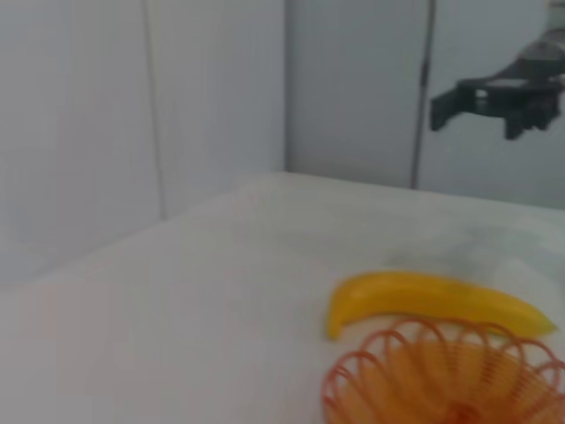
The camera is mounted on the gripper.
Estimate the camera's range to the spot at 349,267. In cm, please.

58.9 cm

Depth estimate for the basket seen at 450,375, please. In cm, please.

36.8 cm

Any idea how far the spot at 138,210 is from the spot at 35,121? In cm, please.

18.5 cm

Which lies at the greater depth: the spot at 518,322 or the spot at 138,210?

The spot at 138,210

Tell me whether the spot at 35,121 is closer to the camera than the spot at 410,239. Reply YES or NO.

YES

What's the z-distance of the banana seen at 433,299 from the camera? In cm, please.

47.5 cm

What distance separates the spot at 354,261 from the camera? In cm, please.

60.5 cm

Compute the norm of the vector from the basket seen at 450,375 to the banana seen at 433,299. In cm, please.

11.5 cm

